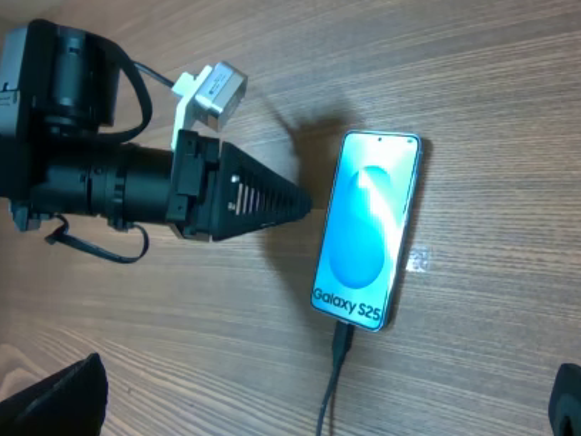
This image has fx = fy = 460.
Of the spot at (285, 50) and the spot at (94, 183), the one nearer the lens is the spot at (94, 183).
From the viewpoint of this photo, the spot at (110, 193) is 312 mm away.
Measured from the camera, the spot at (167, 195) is 313 mm away.
